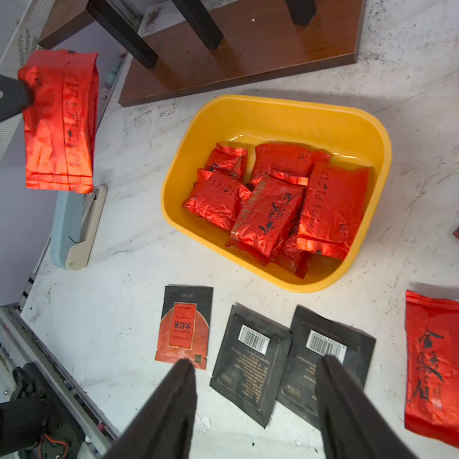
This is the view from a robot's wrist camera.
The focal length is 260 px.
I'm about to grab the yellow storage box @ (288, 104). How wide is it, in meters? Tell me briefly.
The breadth of the yellow storage box @ (288, 104) is about 0.164 m.

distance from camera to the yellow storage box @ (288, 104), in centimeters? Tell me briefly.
Relative to the camera, the yellow storage box @ (288, 104) sits at a depth of 27.2 cm.

